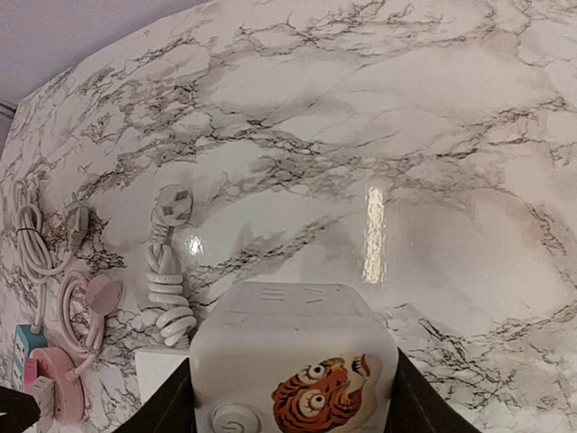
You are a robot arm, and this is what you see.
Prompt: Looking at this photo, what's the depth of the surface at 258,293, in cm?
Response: 11.2 centimeters.

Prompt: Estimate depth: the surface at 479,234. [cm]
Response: Looks like 17.0 centimeters.

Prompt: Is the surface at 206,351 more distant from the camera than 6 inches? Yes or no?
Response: no

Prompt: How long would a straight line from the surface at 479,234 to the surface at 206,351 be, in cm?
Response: About 17.6 centimeters apart.

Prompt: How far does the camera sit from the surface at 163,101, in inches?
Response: About 11.7 inches.

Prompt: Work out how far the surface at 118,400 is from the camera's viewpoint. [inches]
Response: Maybe 9.6 inches.

